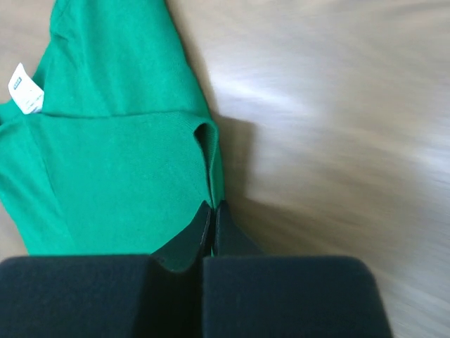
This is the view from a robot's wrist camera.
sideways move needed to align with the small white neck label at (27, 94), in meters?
0.154 left
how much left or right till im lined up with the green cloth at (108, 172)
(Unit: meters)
0.075 left
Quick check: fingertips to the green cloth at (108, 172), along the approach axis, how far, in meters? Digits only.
0.041
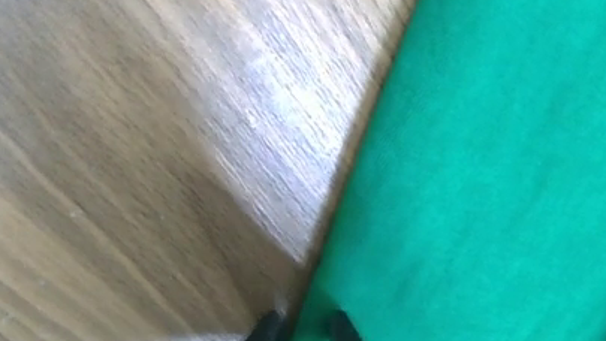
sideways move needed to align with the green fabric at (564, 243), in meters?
0.071 right
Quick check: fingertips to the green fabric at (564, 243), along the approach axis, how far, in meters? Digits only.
0.024
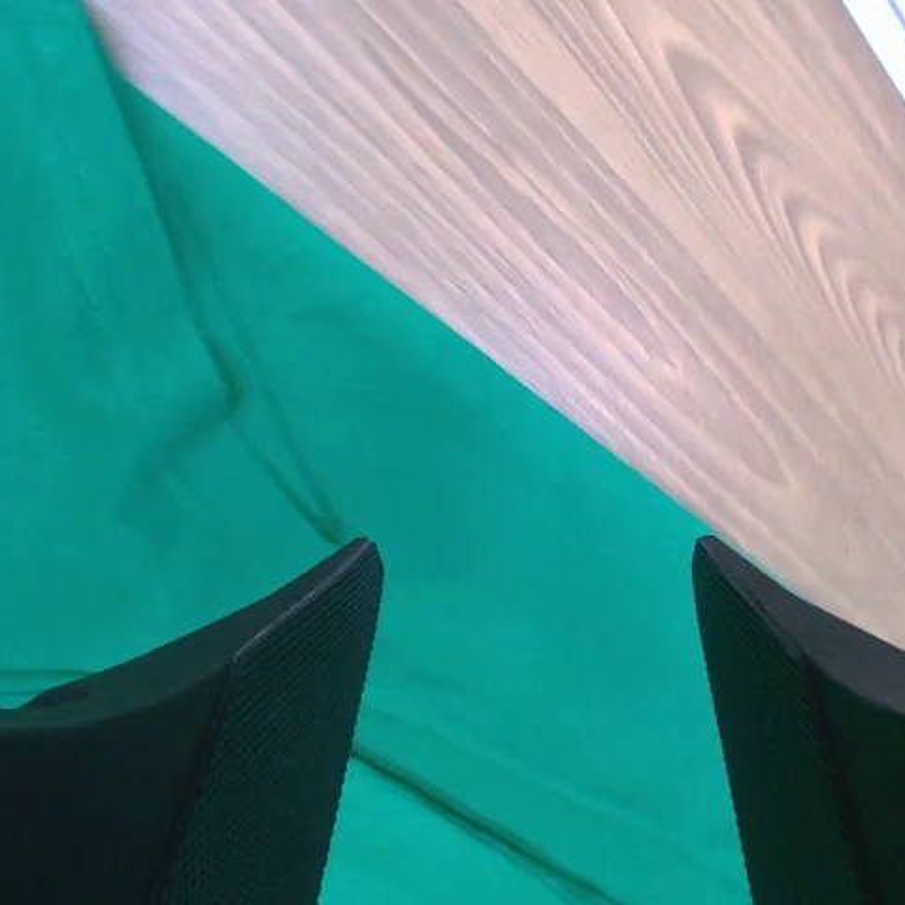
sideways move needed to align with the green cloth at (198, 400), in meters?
0.094 left
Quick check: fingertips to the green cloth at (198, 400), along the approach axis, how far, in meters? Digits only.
0.062
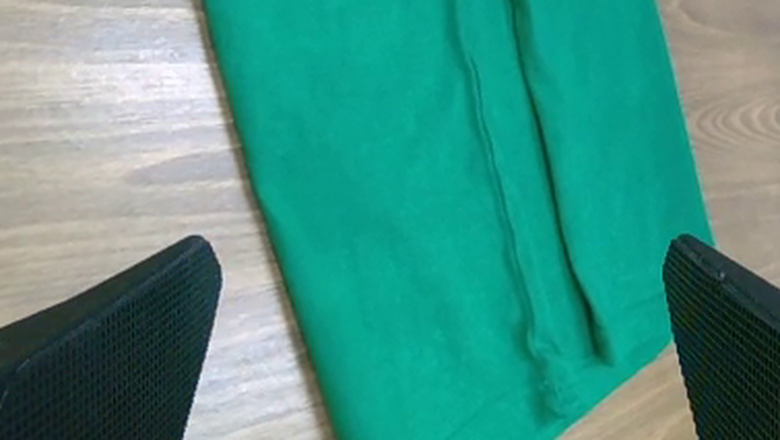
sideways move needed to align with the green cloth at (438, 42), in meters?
0.007 left
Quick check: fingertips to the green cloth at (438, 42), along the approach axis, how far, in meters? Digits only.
0.166
